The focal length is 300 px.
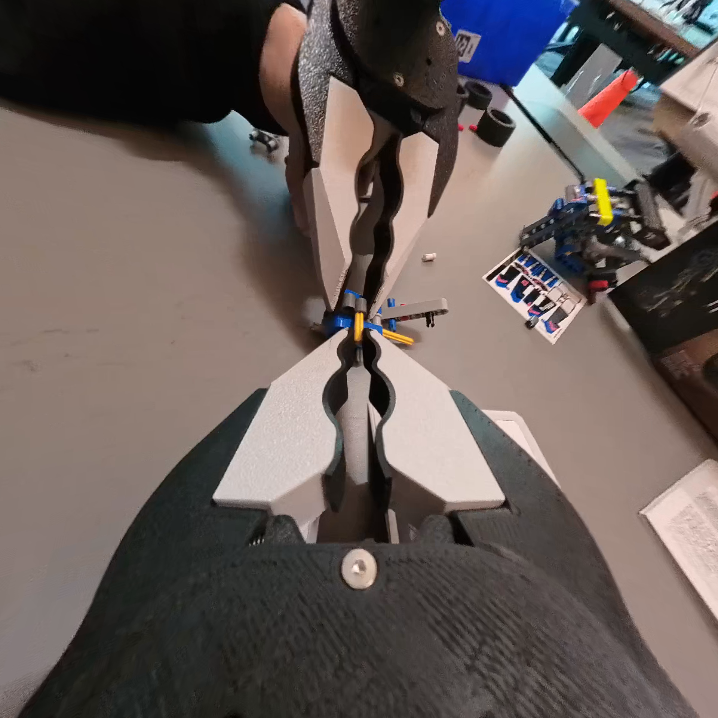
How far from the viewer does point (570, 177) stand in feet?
1.319

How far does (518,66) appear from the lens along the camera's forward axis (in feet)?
1.548

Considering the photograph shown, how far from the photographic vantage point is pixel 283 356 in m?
0.173

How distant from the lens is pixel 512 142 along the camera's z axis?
1.323 ft

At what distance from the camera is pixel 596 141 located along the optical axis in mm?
499

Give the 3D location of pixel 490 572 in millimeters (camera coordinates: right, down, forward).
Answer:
(22, 35, 49)

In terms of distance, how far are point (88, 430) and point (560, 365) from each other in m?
0.294

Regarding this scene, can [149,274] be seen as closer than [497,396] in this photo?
Yes

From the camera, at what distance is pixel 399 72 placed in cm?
14.5

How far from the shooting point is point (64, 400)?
13.3cm

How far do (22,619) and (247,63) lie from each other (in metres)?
0.289

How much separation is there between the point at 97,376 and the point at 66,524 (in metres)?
0.062

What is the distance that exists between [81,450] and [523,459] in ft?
0.547

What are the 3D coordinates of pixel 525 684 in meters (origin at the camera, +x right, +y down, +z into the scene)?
(0.021, 0.042, 0.039)

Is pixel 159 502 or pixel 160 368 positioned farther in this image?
pixel 160 368

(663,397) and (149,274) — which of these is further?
(663,397)

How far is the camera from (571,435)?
0.206 m
